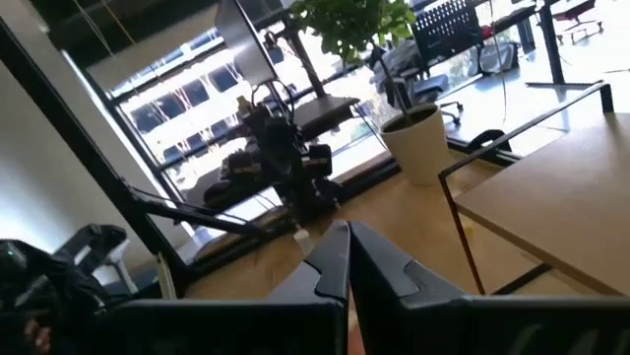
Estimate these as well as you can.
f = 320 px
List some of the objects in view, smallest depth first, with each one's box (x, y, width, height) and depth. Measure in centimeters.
- green potted plant: [291, 0, 159, 184], 57.6 cm
- small white cup: [293, 229, 21, 27], 60.0 cm
- white plant pot: [380, 104, 72, 81], 62.9 cm
- gray bag: [469, 42, 49, 34], 378.7 cm

